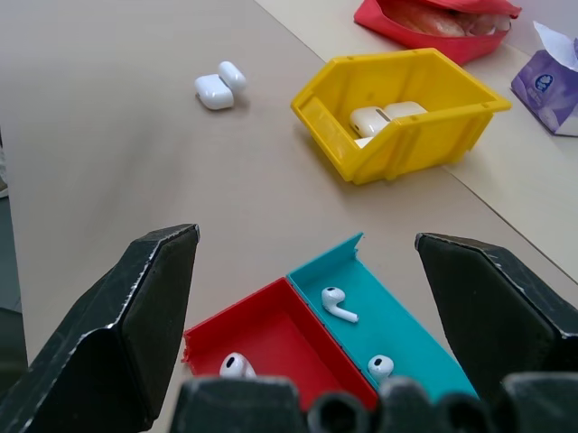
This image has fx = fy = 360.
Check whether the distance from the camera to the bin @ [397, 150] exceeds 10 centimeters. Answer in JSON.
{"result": true}
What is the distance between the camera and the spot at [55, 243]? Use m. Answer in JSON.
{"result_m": 0.257}
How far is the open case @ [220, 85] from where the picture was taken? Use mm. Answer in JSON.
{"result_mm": 386}
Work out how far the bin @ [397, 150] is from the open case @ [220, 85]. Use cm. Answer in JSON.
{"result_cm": 20.5}
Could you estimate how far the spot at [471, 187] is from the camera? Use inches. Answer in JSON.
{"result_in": 14.1}
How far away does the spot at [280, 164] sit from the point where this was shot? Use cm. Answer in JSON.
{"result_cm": 34.3}
